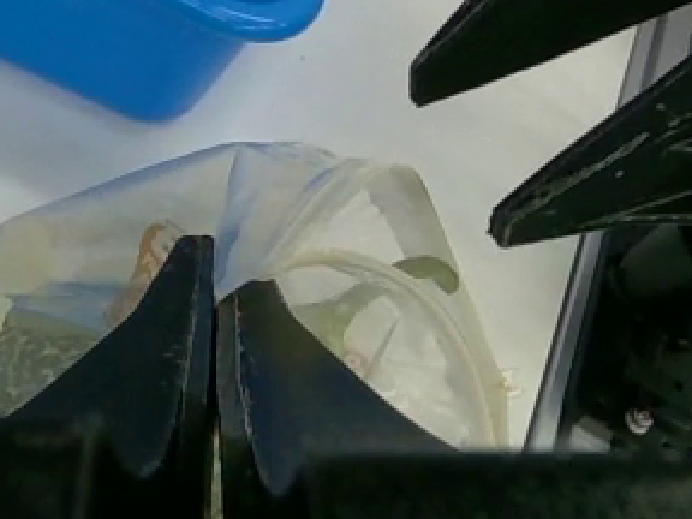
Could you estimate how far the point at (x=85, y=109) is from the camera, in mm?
Close to 471 millimetres.
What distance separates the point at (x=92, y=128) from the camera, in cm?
Its depth is about 46.7 centimetres.
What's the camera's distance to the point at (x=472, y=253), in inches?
That's 21.3 inches.
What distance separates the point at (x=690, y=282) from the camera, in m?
0.516 metres from the camera.
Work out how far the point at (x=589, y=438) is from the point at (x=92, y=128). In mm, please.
458 millimetres
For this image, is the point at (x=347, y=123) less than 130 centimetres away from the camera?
yes
